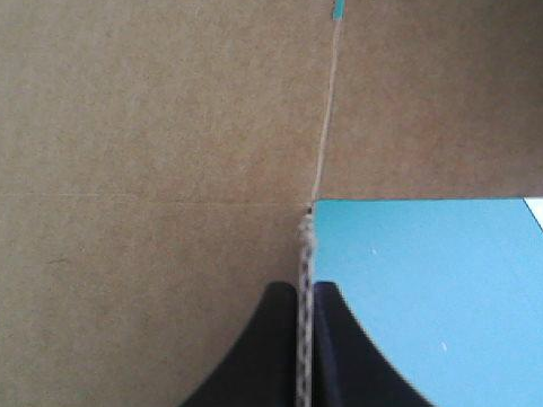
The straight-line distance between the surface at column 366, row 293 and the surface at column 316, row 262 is 5 centimetres.
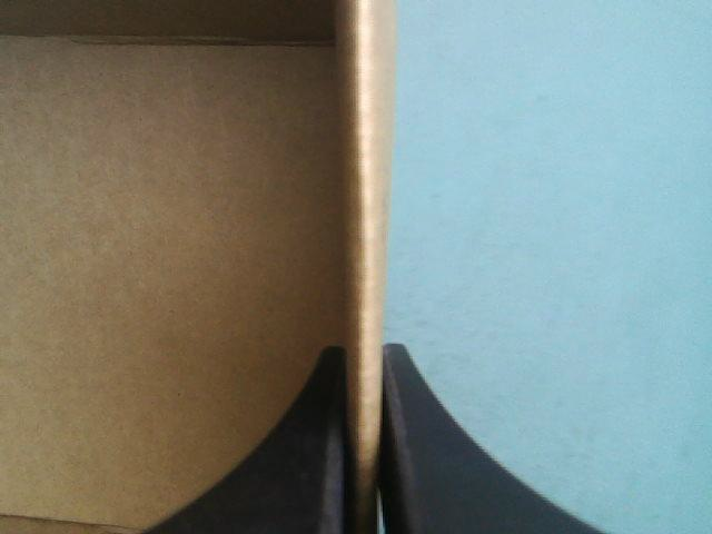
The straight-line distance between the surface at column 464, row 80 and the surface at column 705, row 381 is 22 centimetres.
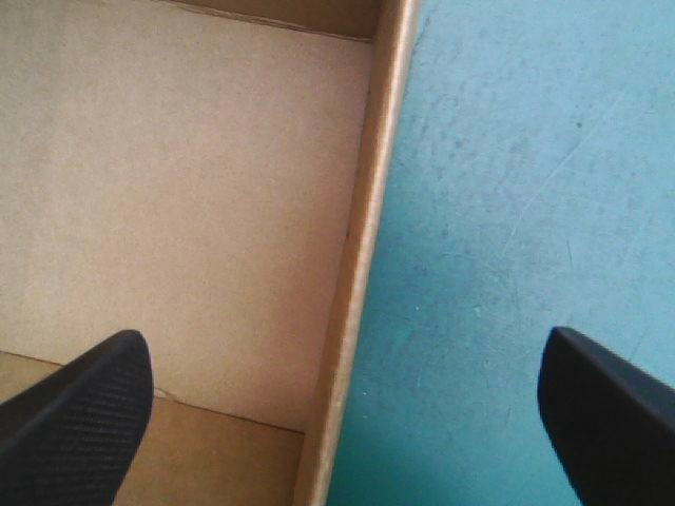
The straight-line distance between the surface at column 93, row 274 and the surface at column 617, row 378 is 22 centimetres.
